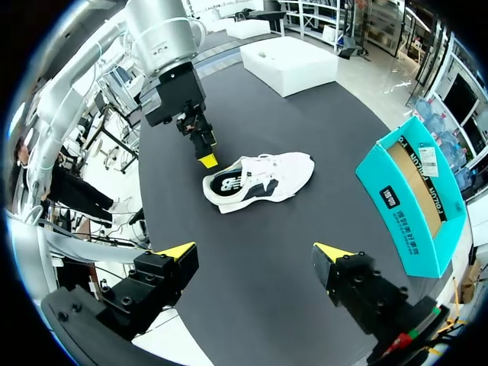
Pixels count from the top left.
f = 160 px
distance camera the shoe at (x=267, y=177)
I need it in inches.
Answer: 14 in
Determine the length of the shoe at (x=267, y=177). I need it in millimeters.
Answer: 285 mm
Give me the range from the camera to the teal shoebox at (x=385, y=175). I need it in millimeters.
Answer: 289 mm
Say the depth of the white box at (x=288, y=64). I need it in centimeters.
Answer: 43 cm
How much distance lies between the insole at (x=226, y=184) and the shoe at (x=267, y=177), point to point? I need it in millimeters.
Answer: 104 mm
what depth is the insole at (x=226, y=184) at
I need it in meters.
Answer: 0.39 m
